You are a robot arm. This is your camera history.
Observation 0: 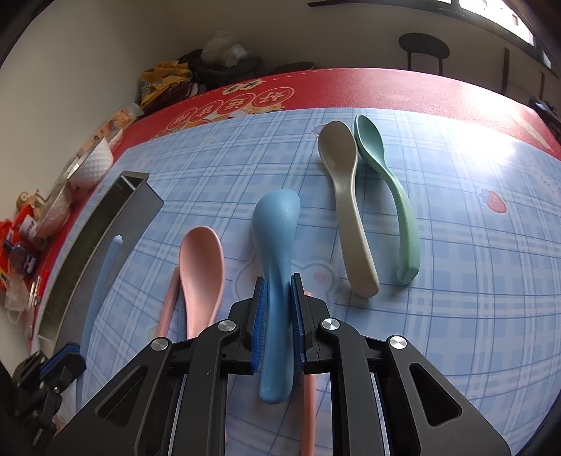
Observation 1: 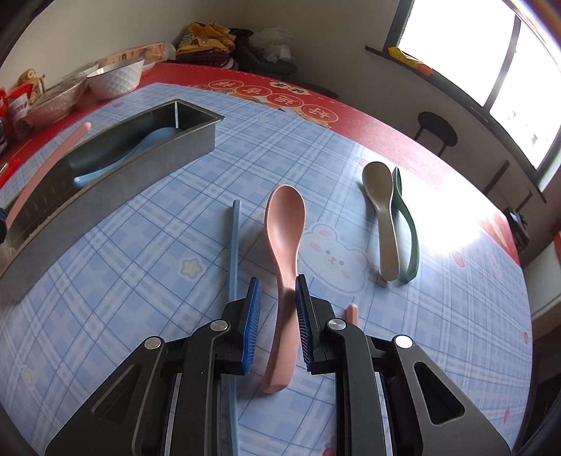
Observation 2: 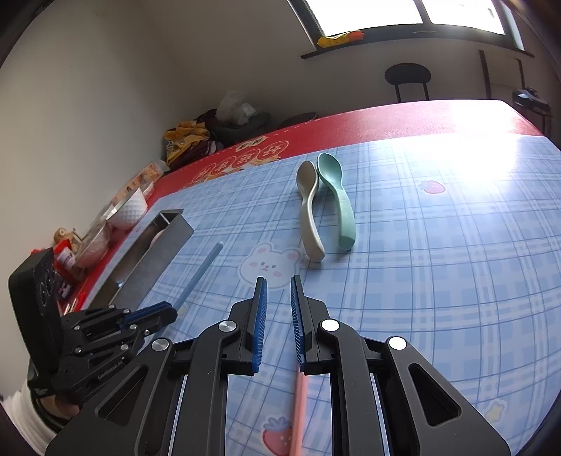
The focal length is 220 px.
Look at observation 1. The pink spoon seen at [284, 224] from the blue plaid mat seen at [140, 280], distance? 0.112 m
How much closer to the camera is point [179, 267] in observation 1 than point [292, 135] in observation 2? 0.320 m
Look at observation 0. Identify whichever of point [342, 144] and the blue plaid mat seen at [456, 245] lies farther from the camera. Point [342, 144]
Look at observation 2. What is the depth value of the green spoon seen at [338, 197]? 0.197 m
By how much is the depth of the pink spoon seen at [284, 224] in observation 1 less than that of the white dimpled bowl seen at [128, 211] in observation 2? 0.346 m
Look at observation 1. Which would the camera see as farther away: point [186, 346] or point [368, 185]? Point [368, 185]
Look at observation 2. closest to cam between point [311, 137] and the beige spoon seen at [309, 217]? The beige spoon seen at [309, 217]
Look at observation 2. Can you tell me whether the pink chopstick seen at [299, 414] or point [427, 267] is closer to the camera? The pink chopstick seen at [299, 414]
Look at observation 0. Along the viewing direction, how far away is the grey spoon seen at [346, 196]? 0.130 m
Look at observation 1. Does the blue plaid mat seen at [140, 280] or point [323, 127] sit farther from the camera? Point [323, 127]
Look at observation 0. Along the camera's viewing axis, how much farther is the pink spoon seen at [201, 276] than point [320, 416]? 0.055 m
